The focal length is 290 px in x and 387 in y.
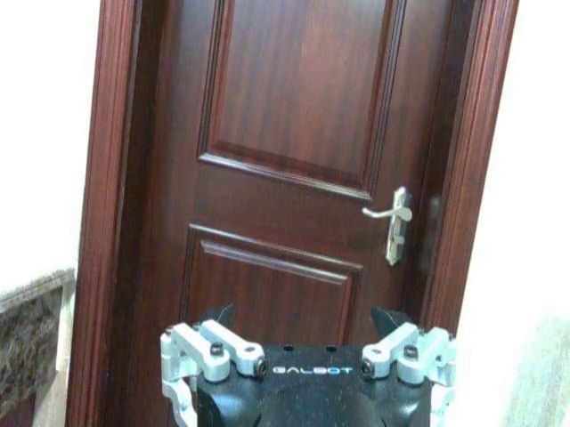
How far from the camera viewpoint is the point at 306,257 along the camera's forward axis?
72.8 centimetres

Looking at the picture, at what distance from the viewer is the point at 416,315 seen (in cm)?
66.7

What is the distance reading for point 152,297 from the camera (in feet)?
2.398

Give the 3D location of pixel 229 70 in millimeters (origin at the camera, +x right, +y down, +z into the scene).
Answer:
(-145, -260, 695)

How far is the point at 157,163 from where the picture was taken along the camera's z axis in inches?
27.68

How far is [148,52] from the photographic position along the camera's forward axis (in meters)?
0.635

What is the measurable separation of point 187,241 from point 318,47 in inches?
18.66

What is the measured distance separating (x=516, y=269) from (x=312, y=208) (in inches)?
17.92

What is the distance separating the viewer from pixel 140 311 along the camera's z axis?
0.730 metres

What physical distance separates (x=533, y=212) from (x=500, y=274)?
0.119m

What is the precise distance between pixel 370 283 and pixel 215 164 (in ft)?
1.452

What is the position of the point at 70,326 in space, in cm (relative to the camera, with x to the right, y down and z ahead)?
(-48.7, 18.4, 64.5)

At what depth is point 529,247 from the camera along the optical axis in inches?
24.76

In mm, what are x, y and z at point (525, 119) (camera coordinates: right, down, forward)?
(492, -151, 611)

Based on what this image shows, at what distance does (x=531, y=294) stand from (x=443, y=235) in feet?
0.720

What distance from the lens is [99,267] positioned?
0.626 metres

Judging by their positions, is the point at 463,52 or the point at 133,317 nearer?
the point at 463,52

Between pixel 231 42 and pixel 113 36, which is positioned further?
pixel 231 42

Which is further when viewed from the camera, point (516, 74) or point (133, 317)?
point (133, 317)

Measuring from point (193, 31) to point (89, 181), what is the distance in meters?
0.341

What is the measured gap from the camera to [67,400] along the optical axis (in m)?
0.652
